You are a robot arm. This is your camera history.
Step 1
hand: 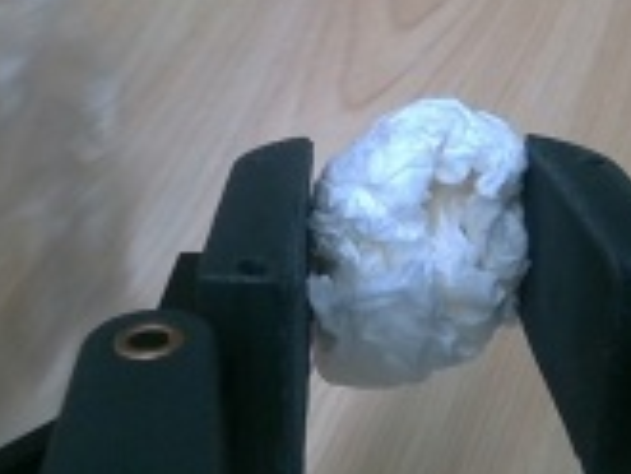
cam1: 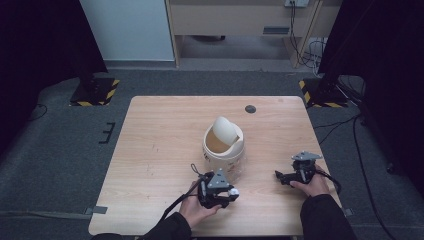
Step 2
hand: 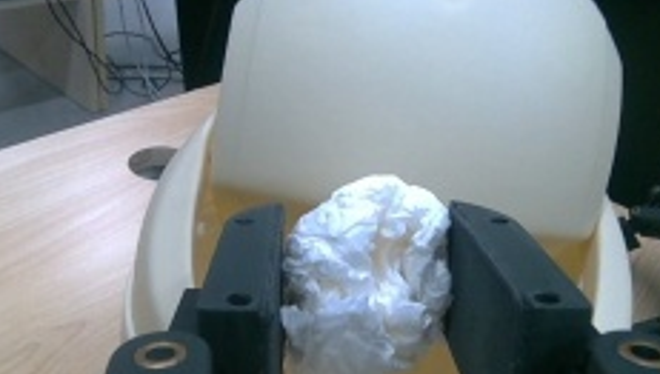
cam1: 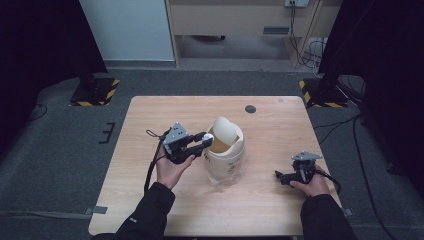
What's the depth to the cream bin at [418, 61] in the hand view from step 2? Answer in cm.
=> 13.3 centimeters
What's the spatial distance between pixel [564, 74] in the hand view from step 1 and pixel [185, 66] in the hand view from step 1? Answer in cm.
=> 9.4 centimeters
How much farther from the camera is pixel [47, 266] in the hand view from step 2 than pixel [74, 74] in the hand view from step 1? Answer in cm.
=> 17.9 centimeters
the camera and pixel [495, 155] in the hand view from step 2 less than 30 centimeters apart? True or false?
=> true
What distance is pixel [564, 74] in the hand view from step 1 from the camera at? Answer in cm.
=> 20.6 centimeters
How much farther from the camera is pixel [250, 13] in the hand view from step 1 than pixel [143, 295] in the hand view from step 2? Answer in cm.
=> 6.6 centimeters
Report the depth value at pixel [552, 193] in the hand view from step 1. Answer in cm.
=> 8.8 centimeters
